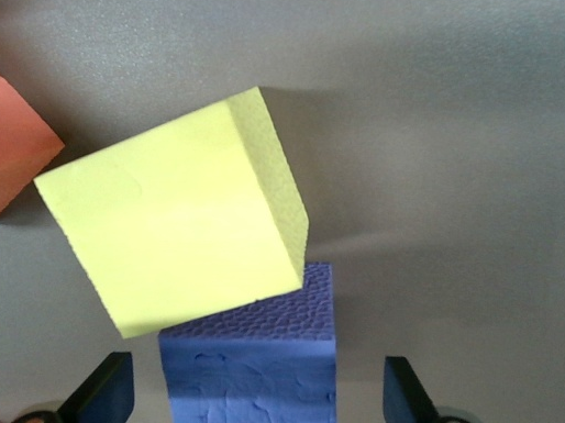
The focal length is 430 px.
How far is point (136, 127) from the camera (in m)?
0.18
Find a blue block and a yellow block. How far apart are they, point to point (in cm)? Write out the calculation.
Blue block: pixel (250, 370), depth ~ 13.9 cm
Yellow block: pixel (184, 222), depth ~ 12.3 cm
Gap in the image plane ~ 5.2 cm
Depth gap = 13.9 - 12.3 = 1.6 cm
Distance = sqrt(gap in the image plane**2 + depth gap**2) = sqrt(5.2**2 + 1.6**2) = 5.4 cm
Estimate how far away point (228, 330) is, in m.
0.14
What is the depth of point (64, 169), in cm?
12.1
